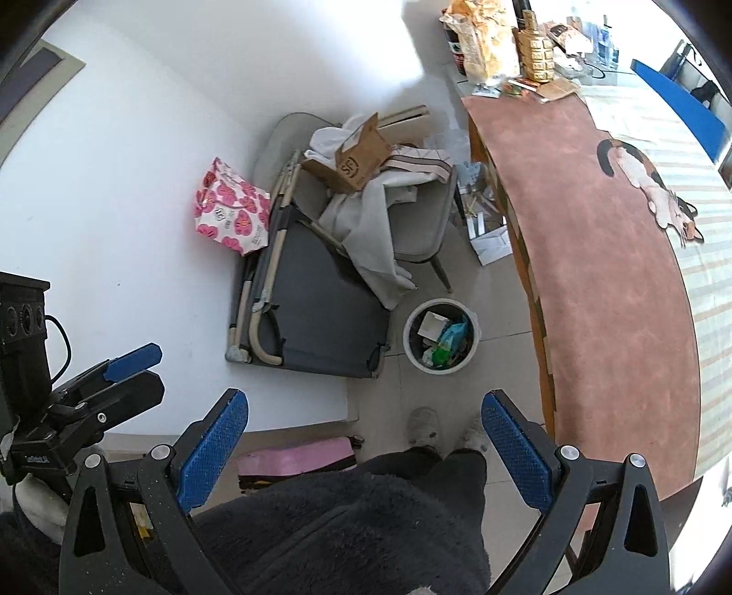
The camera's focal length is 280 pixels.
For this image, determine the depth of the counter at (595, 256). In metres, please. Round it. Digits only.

0.34

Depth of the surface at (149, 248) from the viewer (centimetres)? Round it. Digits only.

48

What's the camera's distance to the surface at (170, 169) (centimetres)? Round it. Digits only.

53

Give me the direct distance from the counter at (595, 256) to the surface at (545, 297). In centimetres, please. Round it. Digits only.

12

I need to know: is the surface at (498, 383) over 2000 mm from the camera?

No.

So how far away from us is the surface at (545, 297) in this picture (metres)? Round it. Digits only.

0.38

